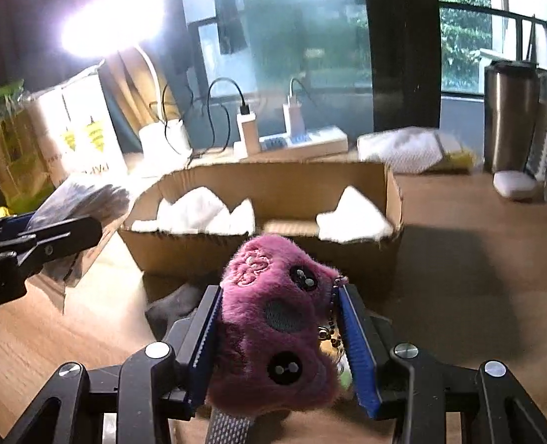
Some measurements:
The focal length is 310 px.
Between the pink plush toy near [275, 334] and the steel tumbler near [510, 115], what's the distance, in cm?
42.7
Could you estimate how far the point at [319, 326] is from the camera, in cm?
10.9
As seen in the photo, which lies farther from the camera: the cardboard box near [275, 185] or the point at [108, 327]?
cardboard box near [275, 185]
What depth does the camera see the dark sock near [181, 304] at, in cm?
22.5
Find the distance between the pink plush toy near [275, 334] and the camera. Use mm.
97
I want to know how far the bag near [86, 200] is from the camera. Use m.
0.164
